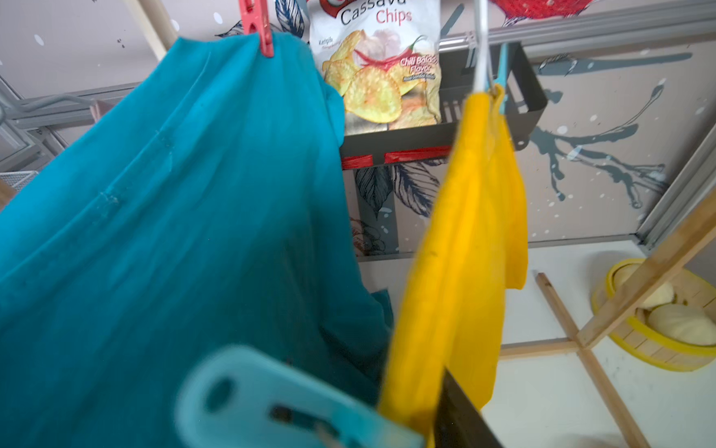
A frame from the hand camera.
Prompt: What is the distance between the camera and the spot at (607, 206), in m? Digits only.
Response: 0.616

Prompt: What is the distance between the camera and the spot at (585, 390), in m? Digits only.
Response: 0.438

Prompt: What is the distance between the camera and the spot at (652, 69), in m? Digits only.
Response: 0.439

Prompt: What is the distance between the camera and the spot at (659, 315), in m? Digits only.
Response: 0.448

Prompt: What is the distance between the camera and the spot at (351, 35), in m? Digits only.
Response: 0.325

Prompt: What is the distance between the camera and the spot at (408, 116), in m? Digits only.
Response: 0.328

